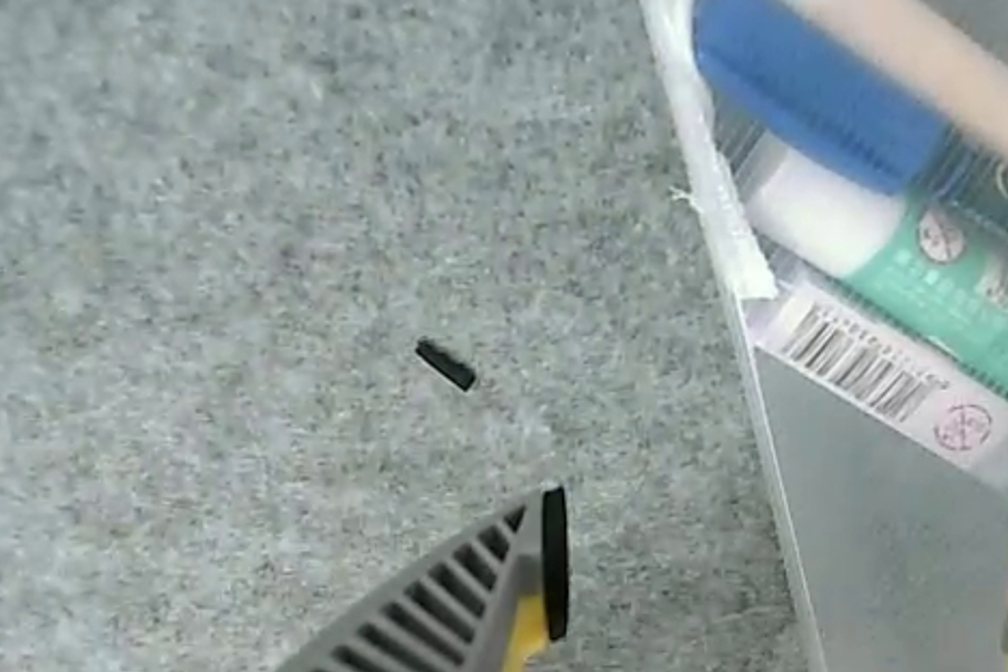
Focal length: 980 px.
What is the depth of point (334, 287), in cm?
18.0
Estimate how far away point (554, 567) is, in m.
0.12
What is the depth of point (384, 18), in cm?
15.7
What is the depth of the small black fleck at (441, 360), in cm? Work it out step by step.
True size ≈ 1.3 cm
Edges: (418, 343), (472, 383)
Size in the image = √((472 − 418)² + (383 − 343)²) = 67 px
Depth = focal length × true size / size in the image = 980 × 1.3 / 67 = 19.0 cm
